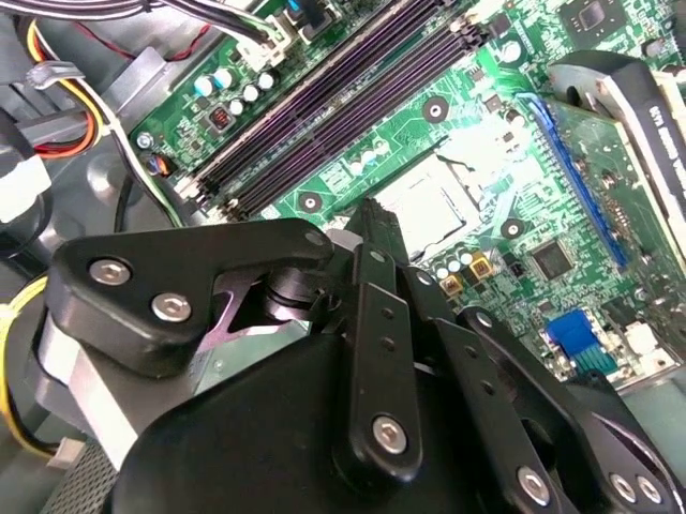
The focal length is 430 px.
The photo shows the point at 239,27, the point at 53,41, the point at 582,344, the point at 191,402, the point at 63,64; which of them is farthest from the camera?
the point at 582,344

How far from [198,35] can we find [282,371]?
170mm

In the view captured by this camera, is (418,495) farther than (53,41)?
No

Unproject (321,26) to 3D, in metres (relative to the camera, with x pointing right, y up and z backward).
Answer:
(-0.008, 0.087, -0.161)

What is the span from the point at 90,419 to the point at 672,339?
0.26m

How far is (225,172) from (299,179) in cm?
3.6

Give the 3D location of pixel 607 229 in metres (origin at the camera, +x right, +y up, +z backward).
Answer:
(0.130, 0.012, -0.207)

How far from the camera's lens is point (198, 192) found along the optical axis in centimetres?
20.1

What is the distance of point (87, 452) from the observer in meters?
0.20

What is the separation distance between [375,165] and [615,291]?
15.5 cm

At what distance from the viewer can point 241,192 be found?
0.701 ft

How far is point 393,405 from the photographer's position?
6.9cm

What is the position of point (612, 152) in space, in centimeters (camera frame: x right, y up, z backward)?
(9.1, 3.4, -14.1)

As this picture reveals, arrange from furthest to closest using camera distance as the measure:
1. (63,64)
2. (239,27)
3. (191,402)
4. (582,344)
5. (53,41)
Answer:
1. (582,344)
2. (53,41)
3. (63,64)
4. (239,27)
5. (191,402)

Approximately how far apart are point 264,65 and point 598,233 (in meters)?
0.18

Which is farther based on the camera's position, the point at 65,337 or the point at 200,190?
the point at 200,190

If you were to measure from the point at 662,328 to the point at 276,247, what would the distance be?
0.23 m

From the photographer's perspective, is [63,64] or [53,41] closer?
[63,64]

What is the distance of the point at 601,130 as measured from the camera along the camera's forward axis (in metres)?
0.14

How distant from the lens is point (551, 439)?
94mm

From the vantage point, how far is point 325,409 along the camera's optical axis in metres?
0.07

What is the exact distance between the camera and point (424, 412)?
8.1cm

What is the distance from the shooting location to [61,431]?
21.3cm
